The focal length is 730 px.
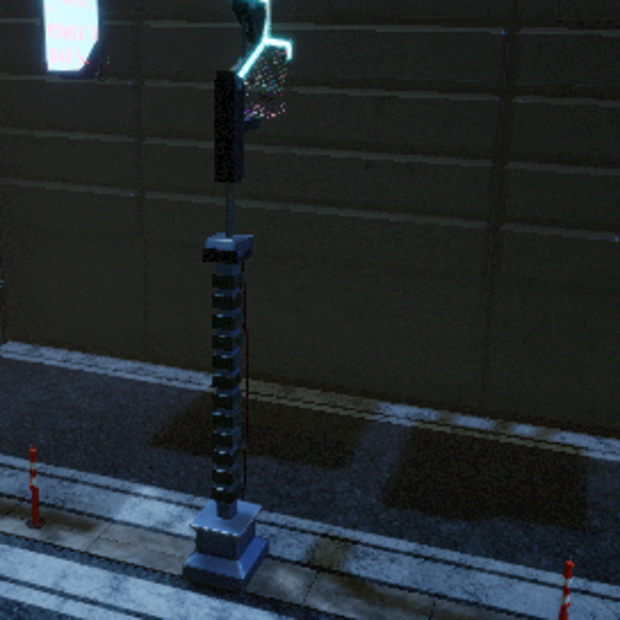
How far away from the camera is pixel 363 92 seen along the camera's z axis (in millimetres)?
10730

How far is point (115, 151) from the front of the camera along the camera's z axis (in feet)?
40.5

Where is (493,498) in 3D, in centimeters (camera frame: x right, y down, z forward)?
(235, 234, 954)

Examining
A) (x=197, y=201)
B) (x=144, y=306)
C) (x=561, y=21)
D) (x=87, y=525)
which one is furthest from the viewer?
(x=144, y=306)

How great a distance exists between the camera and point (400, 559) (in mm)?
8358

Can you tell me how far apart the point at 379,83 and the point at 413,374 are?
4.70m

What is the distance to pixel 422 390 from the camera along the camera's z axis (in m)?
12.0

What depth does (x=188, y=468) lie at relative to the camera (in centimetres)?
1007

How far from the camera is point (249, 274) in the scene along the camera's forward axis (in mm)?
12437

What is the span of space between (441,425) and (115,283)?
6.30 m

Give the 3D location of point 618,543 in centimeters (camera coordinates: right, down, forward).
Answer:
(359, 266, 869)

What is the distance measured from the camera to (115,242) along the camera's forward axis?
43.0 feet

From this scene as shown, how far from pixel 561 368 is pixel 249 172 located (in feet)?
18.9

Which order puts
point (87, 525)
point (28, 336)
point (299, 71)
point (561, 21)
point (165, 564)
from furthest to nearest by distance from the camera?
1. point (28, 336)
2. point (299, 71)
3. point (561, 21)
4. point (87, 525)
5. point (165, 564)

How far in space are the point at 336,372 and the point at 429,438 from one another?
216 cm

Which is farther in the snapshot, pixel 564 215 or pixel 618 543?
pixel 564 215

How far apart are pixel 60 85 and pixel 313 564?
885cm

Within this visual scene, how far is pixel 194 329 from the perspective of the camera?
13.1m

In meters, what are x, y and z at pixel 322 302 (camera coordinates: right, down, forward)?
(0.22, -0.19, 12.15)

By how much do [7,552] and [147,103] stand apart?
7.00 metres

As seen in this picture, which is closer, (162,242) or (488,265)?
(488,265)

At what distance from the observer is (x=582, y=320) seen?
1088 centimetres

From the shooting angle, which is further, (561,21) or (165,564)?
(561,21)
